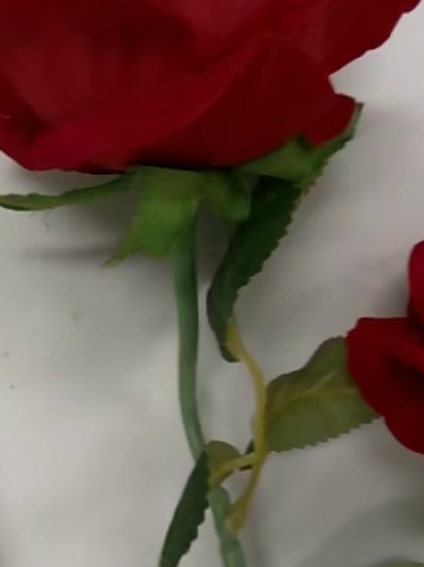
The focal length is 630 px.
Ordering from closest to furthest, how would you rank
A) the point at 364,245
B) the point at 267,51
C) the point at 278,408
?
the point at 267,51 → the point at 278,408 → the point at 364,245

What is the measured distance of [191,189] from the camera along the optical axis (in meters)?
0.116

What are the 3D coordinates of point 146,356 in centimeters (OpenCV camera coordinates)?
(-1.7, 2.0, 16.6)

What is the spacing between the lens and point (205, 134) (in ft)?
0.343

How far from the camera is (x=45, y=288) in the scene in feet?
0.530

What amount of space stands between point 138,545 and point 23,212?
0.096 meters

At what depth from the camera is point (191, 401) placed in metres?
0.169

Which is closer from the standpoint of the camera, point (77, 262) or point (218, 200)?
point (218, 200)

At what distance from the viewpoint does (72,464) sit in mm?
165

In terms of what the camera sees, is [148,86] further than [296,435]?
No

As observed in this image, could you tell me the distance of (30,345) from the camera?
16.2cm

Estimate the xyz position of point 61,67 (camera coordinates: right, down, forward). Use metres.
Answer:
(-0.025, -0.036, 0.107)

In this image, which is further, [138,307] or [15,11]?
[138,307]

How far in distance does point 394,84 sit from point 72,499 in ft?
0.467

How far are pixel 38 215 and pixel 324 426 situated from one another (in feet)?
0.300

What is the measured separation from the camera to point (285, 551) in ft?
0.573

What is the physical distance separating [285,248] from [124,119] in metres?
0.075

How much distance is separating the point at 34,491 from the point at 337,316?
0.096 m

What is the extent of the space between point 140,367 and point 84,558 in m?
0.056

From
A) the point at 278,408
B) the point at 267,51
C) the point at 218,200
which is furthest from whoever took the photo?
the point at 278,408

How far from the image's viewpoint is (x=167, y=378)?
0.549 feet

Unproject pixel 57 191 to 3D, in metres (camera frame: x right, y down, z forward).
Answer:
(-0.039, -0.023, 0.161)

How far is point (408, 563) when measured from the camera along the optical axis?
18.1 centimetres
